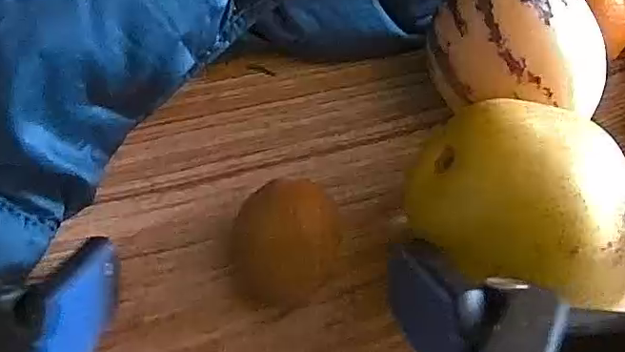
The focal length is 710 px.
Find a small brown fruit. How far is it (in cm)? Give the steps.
Position in the image: (284, 247)
Edges: (231, 243), (340, 243)
Size in pixels = 340 - 231 = 109 px
Physical size ≈ 2.6 cm
Distance = focal length * physical size / size in pixels = 710 * 2.6 / 109 = 16.9 cm
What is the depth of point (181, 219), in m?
0.180
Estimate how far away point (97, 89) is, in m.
0.163
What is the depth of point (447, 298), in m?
0.108
